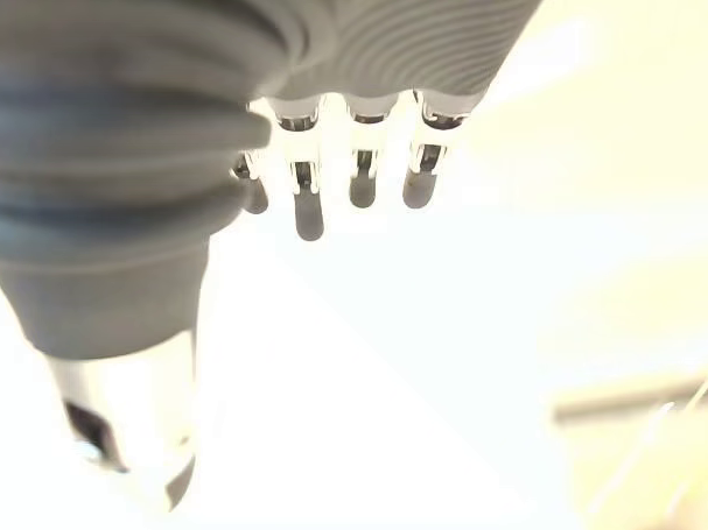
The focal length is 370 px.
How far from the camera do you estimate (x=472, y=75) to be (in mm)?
79

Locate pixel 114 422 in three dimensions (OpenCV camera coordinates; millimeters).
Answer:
(-41, 27, 59)

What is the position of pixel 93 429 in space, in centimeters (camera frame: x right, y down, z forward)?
(-4.4, 2.8, 5.8)

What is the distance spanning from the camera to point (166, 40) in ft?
0.134

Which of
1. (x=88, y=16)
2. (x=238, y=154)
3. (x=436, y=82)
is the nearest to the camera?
(x=88, y=16)

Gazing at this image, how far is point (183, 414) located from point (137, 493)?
1.5 centimetres

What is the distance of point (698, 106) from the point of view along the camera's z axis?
325mm

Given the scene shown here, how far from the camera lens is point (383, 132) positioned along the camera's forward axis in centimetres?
17.1

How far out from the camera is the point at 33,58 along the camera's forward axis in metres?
0.037

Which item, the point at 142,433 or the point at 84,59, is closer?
the point at 84,59

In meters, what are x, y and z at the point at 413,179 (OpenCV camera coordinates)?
(0.029, -0.041, 0.184)

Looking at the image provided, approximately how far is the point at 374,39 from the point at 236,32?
0.098 ft

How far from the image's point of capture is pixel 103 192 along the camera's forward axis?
0.043 metres

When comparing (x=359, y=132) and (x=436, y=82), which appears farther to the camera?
(x=359, y=132)

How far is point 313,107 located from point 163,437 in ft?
0.327

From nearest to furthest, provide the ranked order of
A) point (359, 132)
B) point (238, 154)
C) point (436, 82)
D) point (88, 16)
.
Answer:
point (88, 16)
point (238, 154)
point (436, 82)
point (359, 132)

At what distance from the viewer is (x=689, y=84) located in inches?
12.44

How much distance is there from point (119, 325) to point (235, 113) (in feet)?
0.114

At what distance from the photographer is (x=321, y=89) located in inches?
3.24

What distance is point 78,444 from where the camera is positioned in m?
0.060

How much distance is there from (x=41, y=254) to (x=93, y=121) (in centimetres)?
1.7

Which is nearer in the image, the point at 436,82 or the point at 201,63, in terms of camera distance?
the point at 201,63
